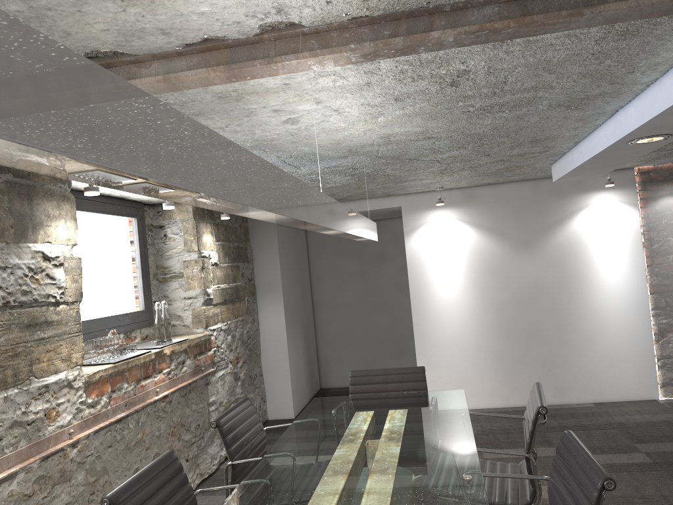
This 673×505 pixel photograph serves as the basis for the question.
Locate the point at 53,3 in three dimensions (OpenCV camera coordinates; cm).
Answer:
(-64, -56, 131)

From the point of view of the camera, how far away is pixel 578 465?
1.84 meters

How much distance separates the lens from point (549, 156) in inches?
168

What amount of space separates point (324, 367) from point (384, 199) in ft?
8.31

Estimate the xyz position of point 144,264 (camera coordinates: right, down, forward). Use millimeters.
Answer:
(-1490, 94, 4518)

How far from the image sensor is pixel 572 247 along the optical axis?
217 inches

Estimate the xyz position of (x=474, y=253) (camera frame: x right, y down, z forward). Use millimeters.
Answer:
(1342, 10, 5652)

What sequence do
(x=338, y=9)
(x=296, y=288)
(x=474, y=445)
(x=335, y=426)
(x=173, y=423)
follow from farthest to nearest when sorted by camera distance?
(x=296, y=288), (x=173, y=423), (x=335, y=426), (x=474, y=445), (x=338, y=9)

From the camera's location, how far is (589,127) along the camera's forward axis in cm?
334

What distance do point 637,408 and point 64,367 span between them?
4658 millimetres

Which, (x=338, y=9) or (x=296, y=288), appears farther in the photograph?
(x=296, y=288)

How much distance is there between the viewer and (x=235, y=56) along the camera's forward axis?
1640 millimetres

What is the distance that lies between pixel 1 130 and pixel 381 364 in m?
6.89

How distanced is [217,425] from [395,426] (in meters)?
0.84

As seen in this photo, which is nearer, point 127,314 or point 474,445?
point 474,445

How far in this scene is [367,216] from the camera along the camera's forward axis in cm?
647

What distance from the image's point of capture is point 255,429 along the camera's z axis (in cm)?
307

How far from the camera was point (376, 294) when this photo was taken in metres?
7.18

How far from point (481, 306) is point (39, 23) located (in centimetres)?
485

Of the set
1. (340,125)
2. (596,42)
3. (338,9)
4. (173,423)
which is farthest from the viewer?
(173,423)

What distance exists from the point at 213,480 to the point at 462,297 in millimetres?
2815

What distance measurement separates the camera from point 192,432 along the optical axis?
4218mm

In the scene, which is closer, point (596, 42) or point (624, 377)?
point (596, 42)
